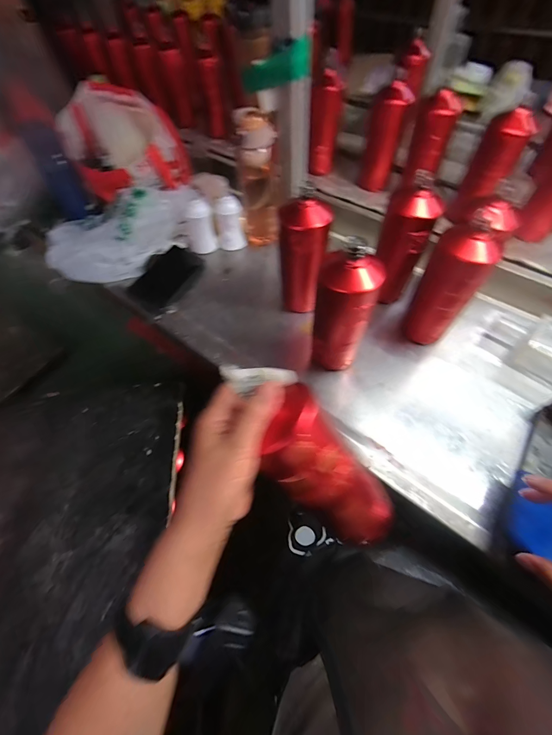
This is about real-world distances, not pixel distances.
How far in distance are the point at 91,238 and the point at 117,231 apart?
2.95 inches

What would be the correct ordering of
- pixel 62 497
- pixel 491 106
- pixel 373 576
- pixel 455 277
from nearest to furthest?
pixel 373 576, pixel 455 277, pixel 62 497, pixel 491 106

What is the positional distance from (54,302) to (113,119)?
82.9 centimetres

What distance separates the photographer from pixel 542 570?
0.264 m

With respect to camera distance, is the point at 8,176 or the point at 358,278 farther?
the point at 8,176

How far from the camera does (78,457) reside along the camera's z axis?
1.854ft

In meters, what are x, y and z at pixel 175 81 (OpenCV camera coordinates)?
(-0.296, -0.842, 0.909)

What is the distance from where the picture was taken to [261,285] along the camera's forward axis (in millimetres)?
626

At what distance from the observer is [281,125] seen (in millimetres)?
554

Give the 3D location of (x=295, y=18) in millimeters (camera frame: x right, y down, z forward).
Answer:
(27, -493, 437)

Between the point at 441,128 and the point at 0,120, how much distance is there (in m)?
1.238

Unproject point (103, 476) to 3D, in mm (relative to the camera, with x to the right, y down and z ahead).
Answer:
(-305, 193, 548)

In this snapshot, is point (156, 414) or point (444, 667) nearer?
point (444, 667)

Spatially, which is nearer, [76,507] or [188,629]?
[188,629]

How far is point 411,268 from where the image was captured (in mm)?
507

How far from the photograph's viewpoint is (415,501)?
0.396 meters

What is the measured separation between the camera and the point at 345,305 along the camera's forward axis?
395 mm

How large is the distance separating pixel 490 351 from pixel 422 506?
30.2cm

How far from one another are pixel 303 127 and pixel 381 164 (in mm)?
240

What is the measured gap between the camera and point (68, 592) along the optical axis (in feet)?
1.528

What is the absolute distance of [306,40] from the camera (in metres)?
0.470

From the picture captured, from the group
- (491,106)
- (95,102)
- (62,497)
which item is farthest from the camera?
(491,106)

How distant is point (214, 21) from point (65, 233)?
0.957 metres
